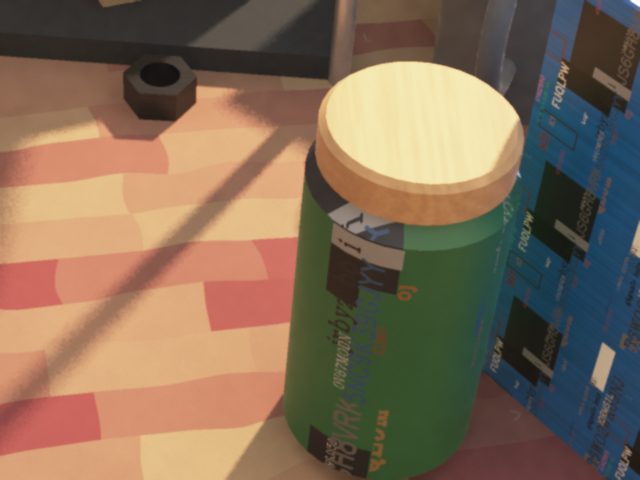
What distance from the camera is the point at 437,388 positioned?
1.468ft

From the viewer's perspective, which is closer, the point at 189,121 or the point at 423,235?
the point at 423,235

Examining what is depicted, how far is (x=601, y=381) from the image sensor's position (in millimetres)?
468

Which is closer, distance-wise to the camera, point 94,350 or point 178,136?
point 94,350

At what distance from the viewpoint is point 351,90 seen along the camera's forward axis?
0.42 m

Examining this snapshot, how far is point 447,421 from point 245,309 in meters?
0.10

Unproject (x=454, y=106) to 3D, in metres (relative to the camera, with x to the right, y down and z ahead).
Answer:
(0.038, -0.037, 0.419)

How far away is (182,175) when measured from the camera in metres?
0.58

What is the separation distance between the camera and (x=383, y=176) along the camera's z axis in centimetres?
39.5

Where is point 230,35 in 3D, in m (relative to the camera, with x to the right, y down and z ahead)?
(-0.037, -0.086, 0.628)

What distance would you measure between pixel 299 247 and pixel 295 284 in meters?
0.02

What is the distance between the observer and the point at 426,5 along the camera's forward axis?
677 millimetres

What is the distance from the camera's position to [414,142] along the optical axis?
0.41 m

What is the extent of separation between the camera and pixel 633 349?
45.0 cm

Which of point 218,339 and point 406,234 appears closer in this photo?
point 406,234

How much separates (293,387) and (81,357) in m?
0.08

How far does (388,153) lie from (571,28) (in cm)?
6.4
